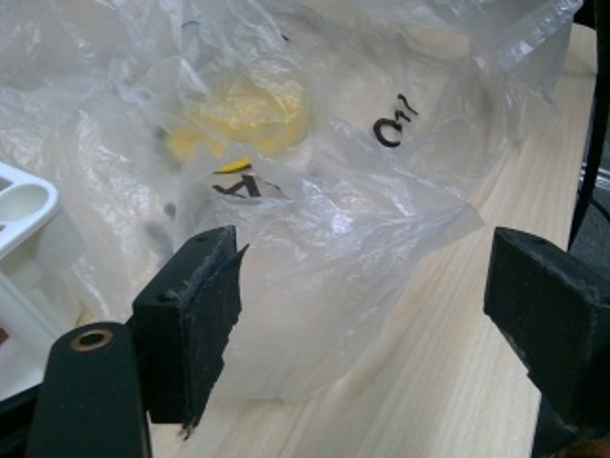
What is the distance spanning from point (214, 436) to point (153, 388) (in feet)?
0.34

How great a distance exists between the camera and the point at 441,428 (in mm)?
162

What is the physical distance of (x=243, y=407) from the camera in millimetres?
169

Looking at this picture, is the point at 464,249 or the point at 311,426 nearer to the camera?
the point at 311,426

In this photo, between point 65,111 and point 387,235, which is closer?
point 387,235

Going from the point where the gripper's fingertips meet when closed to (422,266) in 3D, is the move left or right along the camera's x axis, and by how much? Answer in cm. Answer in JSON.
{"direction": "right", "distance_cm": 4.5}

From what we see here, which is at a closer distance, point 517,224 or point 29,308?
point 29,308

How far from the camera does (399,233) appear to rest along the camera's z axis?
0.15 metres

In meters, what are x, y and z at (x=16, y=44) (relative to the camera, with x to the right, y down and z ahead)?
(-0.138, -0.088, 0.205)

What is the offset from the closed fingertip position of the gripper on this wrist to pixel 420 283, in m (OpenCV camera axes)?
(0.042, 0.020, 0.092)

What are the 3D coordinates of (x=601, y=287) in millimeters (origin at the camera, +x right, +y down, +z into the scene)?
(52, 10, 69)

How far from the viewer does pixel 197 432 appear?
0.16m

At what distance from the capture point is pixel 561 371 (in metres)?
0.07

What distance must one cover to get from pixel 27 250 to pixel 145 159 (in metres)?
0.10

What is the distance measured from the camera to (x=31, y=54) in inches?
8.27

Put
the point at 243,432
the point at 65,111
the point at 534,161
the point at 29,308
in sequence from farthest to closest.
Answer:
the point at 534,161 > the point at 65,111 > the point at 243,432 > the point at 29,308

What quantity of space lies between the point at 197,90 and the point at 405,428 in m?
0.18

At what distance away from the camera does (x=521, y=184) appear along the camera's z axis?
25.0cm

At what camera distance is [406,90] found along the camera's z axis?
1.012ft

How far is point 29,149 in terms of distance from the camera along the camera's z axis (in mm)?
185

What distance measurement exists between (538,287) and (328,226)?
9.1 centimetres

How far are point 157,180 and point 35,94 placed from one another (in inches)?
2.60

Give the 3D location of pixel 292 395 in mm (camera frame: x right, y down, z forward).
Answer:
(-5, 69, 171)

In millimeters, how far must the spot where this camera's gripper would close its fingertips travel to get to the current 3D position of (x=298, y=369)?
86

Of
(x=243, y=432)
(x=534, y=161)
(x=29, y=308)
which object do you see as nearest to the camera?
(x=29, y=308)

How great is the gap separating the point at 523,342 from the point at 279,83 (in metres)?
0.17

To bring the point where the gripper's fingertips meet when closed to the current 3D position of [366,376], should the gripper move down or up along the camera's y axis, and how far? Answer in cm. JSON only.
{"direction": "down", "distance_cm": 5.6}
